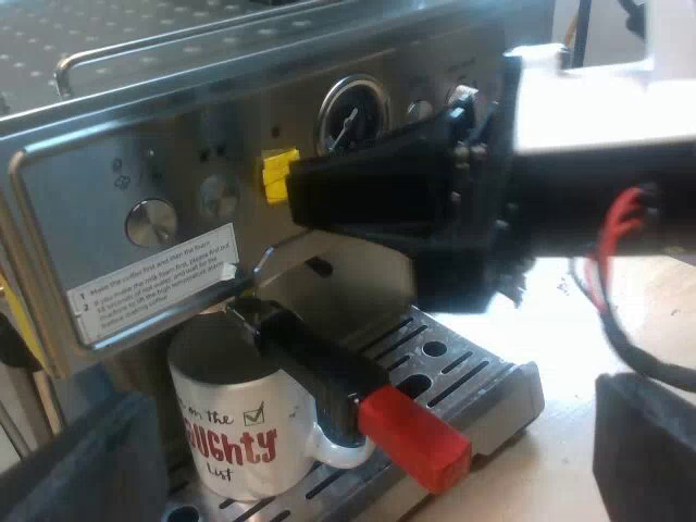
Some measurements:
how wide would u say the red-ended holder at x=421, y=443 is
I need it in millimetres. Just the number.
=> 24
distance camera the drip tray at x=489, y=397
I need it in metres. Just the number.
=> 0.472
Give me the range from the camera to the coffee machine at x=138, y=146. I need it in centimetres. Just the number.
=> 23.0
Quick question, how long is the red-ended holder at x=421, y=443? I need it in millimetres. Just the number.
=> 49
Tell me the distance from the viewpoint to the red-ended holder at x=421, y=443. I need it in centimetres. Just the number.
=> 25.6
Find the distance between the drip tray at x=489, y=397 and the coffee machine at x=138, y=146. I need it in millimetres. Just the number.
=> 324
